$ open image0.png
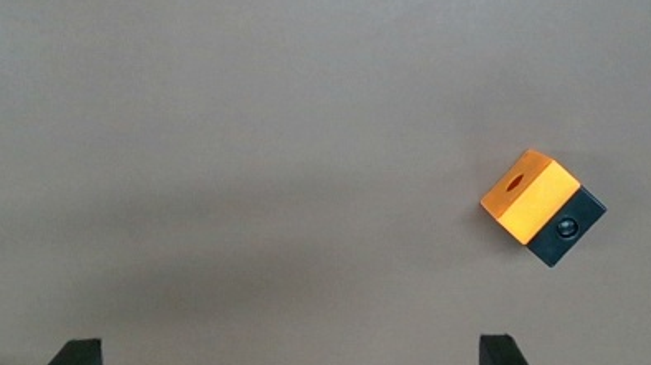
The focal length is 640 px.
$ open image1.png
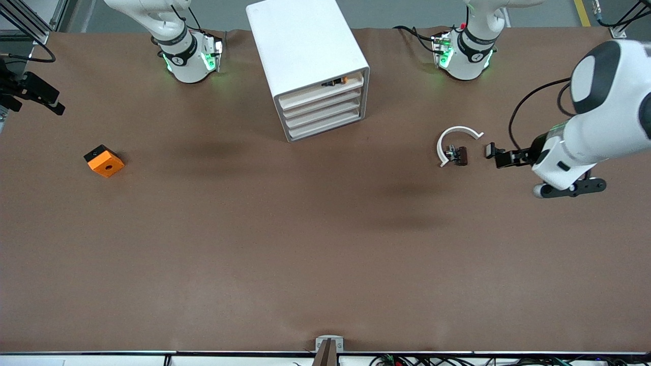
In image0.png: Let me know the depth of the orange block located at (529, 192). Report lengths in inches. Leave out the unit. 21.4
